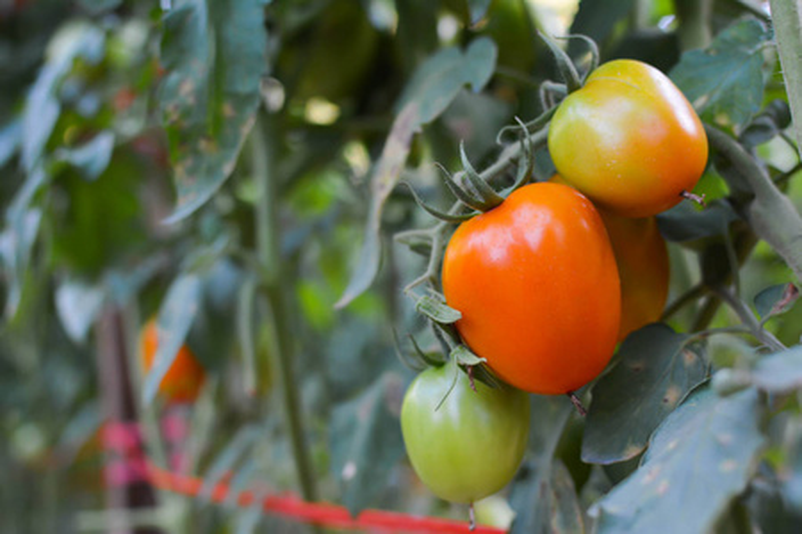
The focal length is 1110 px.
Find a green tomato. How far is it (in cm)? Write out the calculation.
Position in the image: (464, 433)
Edges: (416, 380), (505, 485)
Apparent size = sqrt((505 - 416)^2 + (485 - 380)^2) = 138 px
Physical size: about 4.6 cm
Depth = focal length * physical size / apparent size = 1110 * 4.6 / 138 = 37.0 cm
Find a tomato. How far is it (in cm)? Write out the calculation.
Position in the image: (537, 289)
Edges: (515, 191), (556, 394)
Apparent size = sqrt((556 - 515)^2 + (394 - 191)^2) = 207 px
Physical size: about 6.3 cm
Depth = focal length * physical size / apparent size = 1110 * 6.3 / 207 = 33.8 cm
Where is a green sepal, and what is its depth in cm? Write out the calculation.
Position in the image: (435, 210)
Edges: (400, 182), (464, 221)
Apparent size = sqrt((464 - 400)^2 + (221 - 182)^2) = 75 px
Physical size: about 2.4 cm
Depth = focal length * physical size / apparent size = 1110 * 2.4 / 75 = 35.5 cm
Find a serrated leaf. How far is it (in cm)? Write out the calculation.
Position in the image: (407, 123)
Edges: (335, 305), (482, 38)
Apparent size = sqrt((482 - 335)^2 + (305 - 38)^2) = 305 px
Physical size: about 12.0 cm
Depth = focal length * physical size / apparent size = 1110 * 12.0 / 305 = 43.7 cm
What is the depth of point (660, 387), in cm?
36.6
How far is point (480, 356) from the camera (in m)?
0.354
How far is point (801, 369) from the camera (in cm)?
27.7
